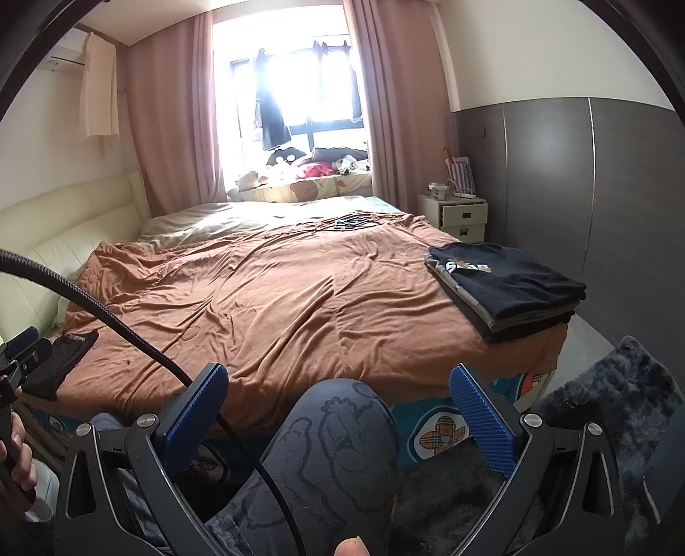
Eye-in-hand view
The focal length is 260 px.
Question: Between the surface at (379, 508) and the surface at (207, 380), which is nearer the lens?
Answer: the surface at (207, 380)

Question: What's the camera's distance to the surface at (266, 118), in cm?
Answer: approx. 156.8 cm

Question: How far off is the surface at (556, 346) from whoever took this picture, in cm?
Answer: approx. 46.7 cm

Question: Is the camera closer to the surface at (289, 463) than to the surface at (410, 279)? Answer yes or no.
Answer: yes

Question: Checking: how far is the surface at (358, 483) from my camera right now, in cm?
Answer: approx. 22.5 cm

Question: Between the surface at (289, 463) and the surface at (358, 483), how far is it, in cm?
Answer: approx. 7.5 cm

